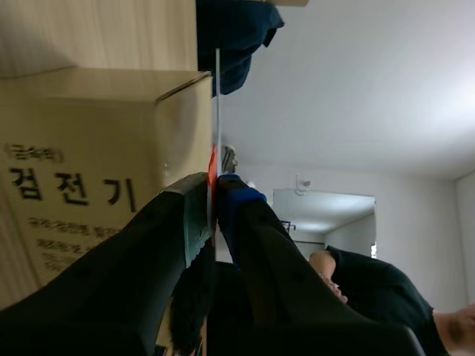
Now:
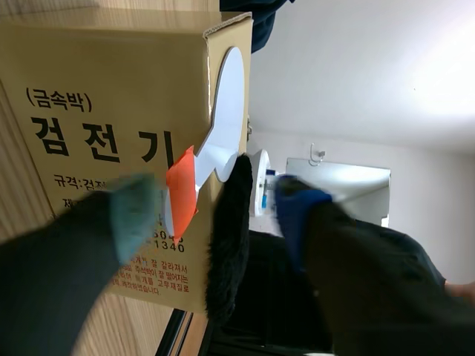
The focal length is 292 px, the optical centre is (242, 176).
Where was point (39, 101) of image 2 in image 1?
[17, 155]
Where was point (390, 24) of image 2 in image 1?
[361, 63]
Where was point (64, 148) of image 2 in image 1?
[39, 194]
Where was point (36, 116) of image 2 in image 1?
[14, 167]
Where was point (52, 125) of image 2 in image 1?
[28, 174]
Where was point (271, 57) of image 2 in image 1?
[253, 93]
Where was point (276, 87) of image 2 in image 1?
[260, 120]
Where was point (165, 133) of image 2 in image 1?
[127, 180]
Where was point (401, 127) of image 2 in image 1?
[382, 155]
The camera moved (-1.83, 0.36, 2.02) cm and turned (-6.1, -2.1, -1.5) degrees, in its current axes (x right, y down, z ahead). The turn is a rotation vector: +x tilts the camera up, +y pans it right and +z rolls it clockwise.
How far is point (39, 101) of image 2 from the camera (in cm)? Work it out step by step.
Match in image 1: (17, 155)
Lens distortion: small
Corrected for the turn = (17, 155) rotated by (6.1, 2.1, 1.5) degrees = (32, 119)
Shift in y = 119 − 101 = 18 px
Pixels from centre = 119 − 176 = -57 px
Depth = (focal length × move down − pixels from centre × move ahead) / shift = (292 × 0.36 − (-57) × 2.02) / 18 = (105.12 − (-115.14)) / 18 = 220.26 / 18 = 12.2 cm
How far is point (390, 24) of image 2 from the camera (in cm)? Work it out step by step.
Match in image 1: (361, 63)
Lens distortion: small
Corrected for the turn = (361, 63) rotated by (6.1, 2.1, 1.5) degrees = (383, 27)
Shift in x = 383 − 390 = -7 px, too small to triangulate
Depth by eye ≈ 120.5 cm
